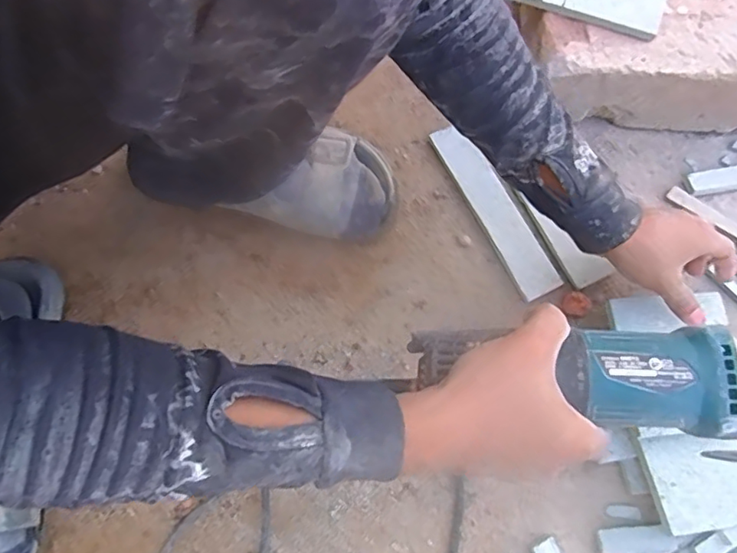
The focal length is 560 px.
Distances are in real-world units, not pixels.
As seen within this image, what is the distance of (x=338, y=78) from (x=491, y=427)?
0.187m

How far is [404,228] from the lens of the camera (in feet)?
1.824

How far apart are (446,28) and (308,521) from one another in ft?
1.291

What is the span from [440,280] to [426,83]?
21.5 cm

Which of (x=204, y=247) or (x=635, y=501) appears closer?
(x=635, y=501)

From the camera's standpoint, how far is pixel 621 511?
47.5cm

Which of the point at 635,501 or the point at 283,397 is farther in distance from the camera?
the point at 635,501

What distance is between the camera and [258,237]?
1.822ft

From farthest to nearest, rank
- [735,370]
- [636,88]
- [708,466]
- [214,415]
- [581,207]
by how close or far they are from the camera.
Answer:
1. [636,88]
2. [708,466]
3. [581,207]
4. [735,370]
5. [214,415]

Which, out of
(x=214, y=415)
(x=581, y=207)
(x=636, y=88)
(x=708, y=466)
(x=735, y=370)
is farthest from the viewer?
(x=636, y=88)

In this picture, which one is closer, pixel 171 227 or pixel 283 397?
pixel 283 397

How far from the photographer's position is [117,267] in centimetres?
54.5

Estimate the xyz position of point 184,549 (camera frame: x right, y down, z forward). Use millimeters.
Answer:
(-143, 212, 473)

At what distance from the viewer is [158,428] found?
0.257m

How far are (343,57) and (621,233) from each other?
0.935 ft

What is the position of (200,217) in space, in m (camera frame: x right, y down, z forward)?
(-0.166, -0.062, 0.564)

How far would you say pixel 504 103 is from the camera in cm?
36.9

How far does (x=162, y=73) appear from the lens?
7.17 inches

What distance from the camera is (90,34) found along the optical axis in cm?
18.0

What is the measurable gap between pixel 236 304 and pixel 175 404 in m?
0.278

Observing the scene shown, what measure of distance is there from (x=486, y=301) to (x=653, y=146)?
0.869 ft

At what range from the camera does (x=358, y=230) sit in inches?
20.32

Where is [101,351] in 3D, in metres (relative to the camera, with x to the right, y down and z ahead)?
(-0.124, 0.033, 0.273)
